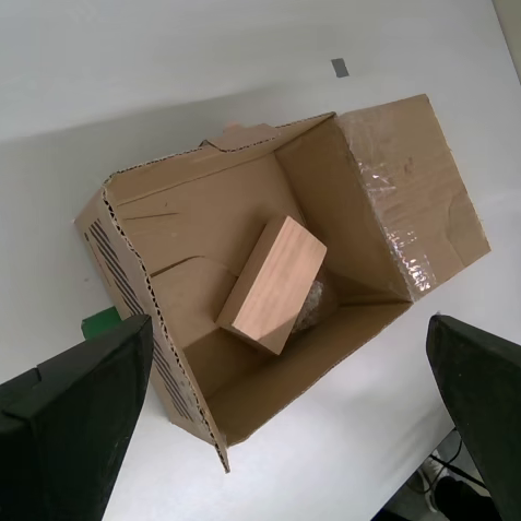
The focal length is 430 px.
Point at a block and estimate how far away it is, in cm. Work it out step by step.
Pixel: (263, 305)
Opposite edges: (247, 340), (303, 228)
Apparent size = √((303 − 247)² + (340 − 228)²) = 125 px
True size ≈ 12.7 cm
Depth = focal length × true size ÷ apparent size = 430 × 12.7 ÷ 125 = 43.7 cm
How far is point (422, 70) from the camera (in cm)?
66.8
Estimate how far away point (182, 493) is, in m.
0.385
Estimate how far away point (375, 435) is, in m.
0.510
